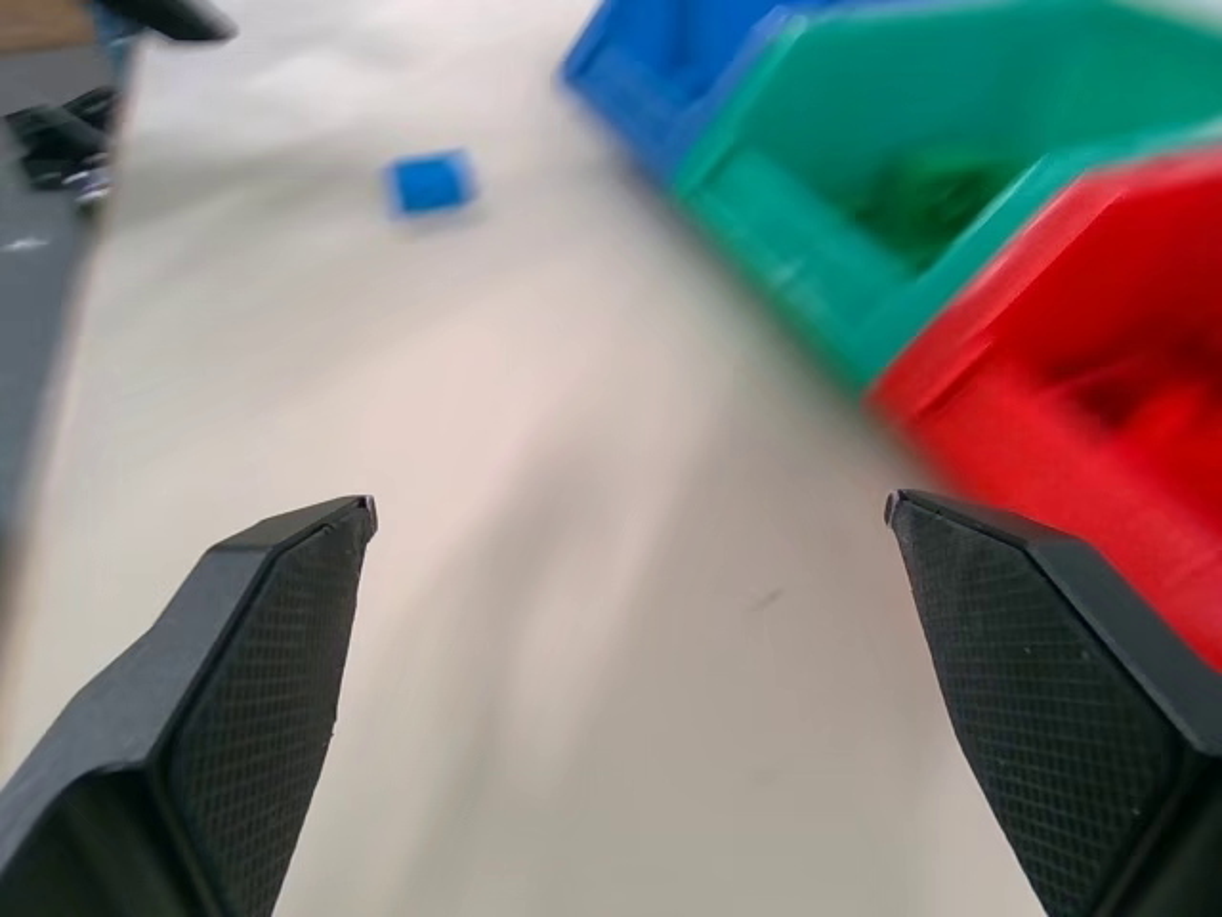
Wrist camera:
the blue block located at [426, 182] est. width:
21 mm
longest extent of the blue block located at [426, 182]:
32 mm
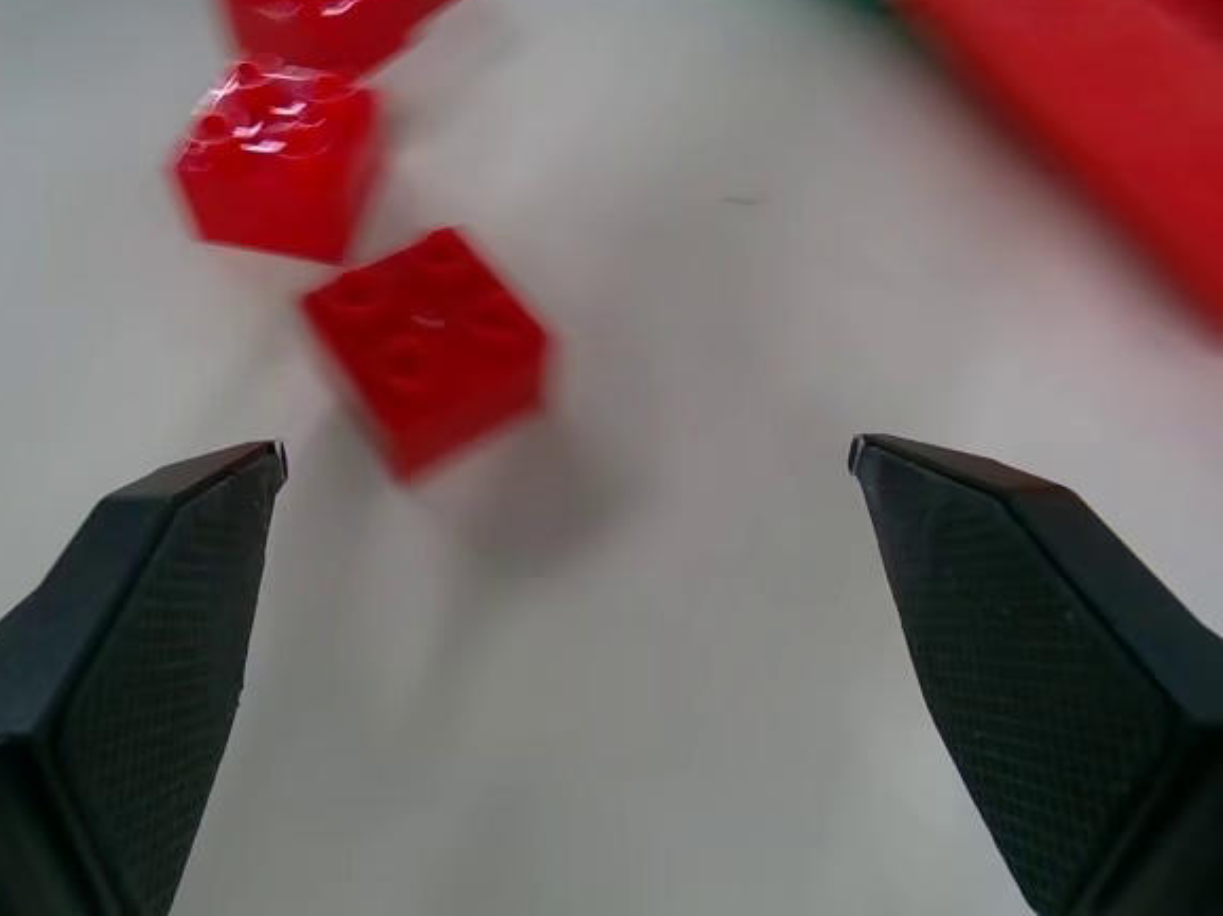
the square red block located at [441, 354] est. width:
33 mm
